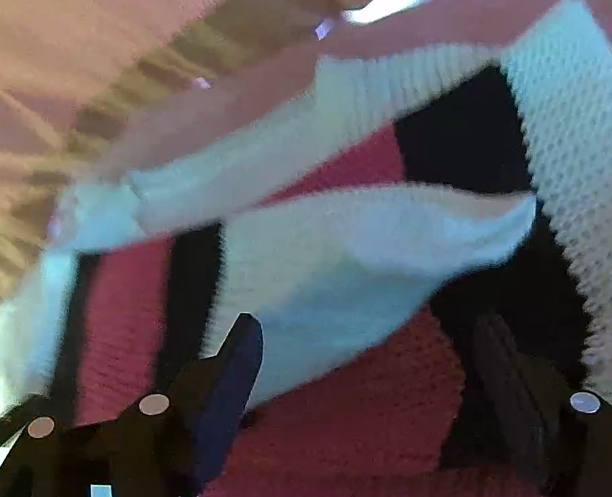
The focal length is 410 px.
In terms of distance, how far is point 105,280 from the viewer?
0.273m

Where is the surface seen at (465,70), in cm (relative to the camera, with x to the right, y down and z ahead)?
(6.9, -7.8, 16.0)

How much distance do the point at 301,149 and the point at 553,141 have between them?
0.432ft

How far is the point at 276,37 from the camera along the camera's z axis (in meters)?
0.260

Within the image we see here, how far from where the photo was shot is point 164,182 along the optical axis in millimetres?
296

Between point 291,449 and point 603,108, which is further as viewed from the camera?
point 291,449

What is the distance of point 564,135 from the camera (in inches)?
4.74

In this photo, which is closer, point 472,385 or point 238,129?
point 472,385

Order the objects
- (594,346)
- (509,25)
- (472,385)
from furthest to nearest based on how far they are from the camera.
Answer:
(509,25)
(472,385)
(594,346)

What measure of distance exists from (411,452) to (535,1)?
217mm

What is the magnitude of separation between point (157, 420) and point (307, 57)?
0.767ft

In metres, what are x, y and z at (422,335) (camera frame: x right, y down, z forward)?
(0.039, 0.030, 0.134)

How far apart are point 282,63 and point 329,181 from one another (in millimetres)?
119

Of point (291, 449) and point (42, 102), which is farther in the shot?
point (42, 102)

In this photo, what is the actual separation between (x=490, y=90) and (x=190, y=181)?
20.2cm

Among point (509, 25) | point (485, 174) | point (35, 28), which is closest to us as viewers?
point (485, 174)

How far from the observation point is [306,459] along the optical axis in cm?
14.7

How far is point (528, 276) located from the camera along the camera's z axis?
117 millimetres

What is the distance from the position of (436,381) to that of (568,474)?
2.79 inches

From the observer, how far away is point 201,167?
0.274 meters

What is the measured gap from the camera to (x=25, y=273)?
448 millimetres

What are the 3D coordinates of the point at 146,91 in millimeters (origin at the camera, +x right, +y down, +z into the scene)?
(-132, -122, 299)

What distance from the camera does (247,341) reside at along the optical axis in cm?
10.7
